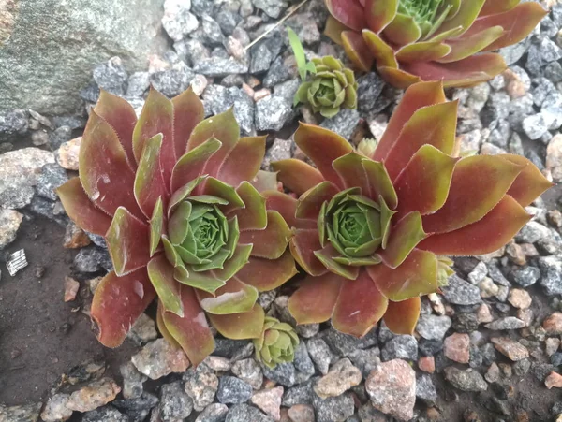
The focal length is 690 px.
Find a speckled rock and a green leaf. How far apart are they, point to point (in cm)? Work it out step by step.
Speckled rock: pixel (160, 359), depth ≈ 33.1 cm
Green leaf: pixel (300, 54), depth ≈ 37.7 cm
Offset across the image ≈ 17.1 cm
Depth offset = 37.7 - 33.1 = 4.6 cm
Straight-line distance = √(offset across the image² + depth offset²) = √(17.1² + 4.6²) = 17.7 cm
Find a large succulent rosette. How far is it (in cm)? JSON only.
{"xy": [396, 214], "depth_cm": 32.7}
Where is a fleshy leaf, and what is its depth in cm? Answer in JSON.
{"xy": [481, 232], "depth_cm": 31.3}
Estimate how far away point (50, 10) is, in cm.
35.2
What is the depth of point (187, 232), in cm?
31.1
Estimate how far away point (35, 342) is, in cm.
32.9
